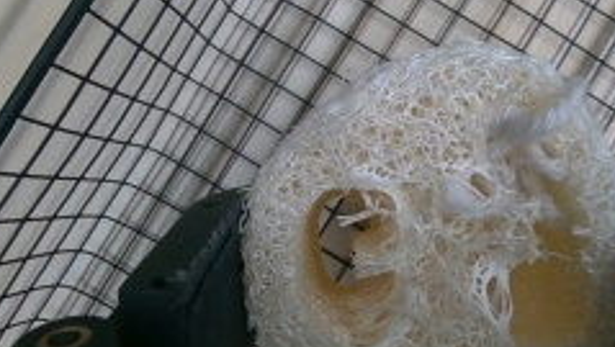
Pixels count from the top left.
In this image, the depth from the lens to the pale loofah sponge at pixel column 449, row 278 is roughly 6.9 centimeters.
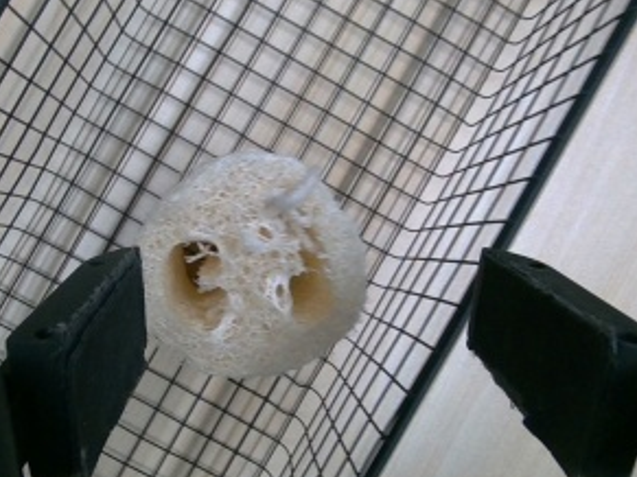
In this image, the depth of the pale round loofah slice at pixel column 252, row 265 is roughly 12.0 centimeters.
